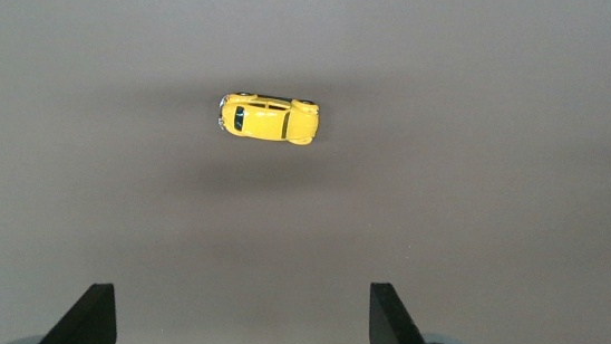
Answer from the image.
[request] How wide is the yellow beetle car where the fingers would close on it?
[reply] About 4.6 cm across.
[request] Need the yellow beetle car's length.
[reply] About 10.7 cm.
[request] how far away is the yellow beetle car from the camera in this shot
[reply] The yellow beetle car sits about 45.3 cm away.
